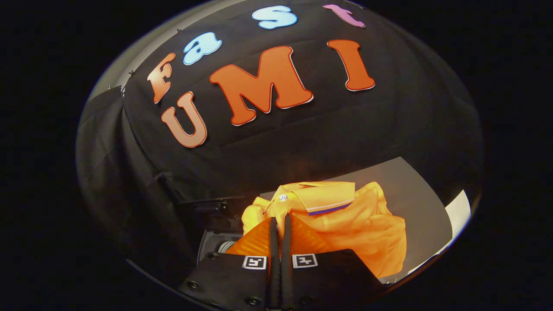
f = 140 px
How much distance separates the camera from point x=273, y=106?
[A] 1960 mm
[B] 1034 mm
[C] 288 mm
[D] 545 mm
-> [D] 545 mm
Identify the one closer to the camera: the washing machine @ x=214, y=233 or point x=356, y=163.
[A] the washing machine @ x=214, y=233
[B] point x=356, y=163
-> [A] the washing machine @ x=214, y=233
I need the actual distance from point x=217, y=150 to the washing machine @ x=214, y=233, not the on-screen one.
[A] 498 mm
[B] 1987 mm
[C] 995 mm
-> [A] 498 mm
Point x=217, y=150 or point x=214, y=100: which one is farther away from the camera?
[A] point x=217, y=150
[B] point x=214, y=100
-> [A] point x=217, y=150
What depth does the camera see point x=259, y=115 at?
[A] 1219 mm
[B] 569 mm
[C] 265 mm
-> [B] 569 mm
